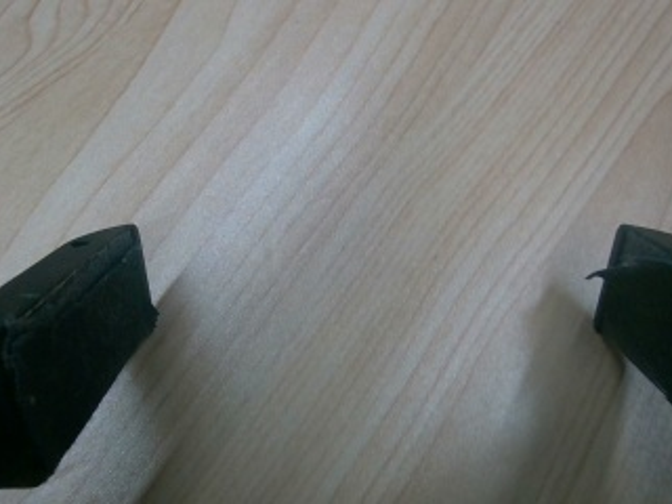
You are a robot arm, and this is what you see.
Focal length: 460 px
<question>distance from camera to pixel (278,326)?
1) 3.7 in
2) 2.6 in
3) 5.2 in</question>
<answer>1) 3.7 in</answer>
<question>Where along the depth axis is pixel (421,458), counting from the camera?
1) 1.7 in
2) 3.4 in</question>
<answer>2) 3.4 in</answer>
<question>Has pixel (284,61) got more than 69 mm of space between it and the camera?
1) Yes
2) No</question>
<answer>1) Yes</answer>
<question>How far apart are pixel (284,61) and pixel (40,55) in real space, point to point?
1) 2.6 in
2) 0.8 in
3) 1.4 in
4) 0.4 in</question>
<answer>1) 2.6 in</answer>
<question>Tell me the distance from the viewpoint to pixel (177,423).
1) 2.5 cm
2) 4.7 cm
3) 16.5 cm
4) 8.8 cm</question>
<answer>4) 8.8 cm</answer>
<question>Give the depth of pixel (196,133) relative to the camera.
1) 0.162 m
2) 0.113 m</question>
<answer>2) 0.113 m</answer>
